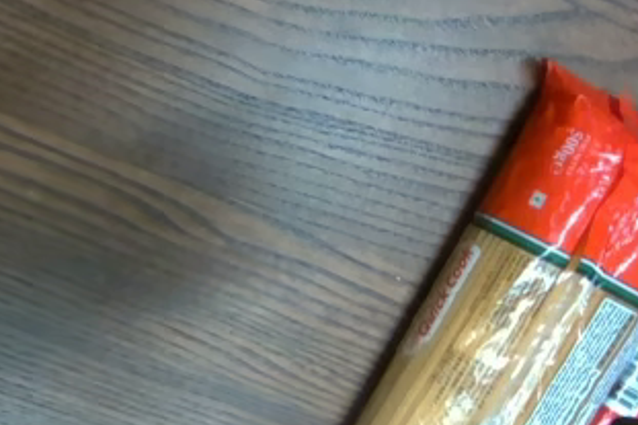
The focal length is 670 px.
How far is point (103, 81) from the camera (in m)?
0.250
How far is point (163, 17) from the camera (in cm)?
24.7
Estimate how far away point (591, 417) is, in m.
0.271
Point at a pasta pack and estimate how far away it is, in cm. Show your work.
Position in the image: (565, 267)
Opposite edges: (412, 322), (592, 421)
Size in pixels = √((592 - 412)² + (421 - 322)²) = 205 px
True size ≈ 8.3 cm
Distance = focal length × true size / size in pixels = 670 × 8.3 / 205 = 27.1 cm
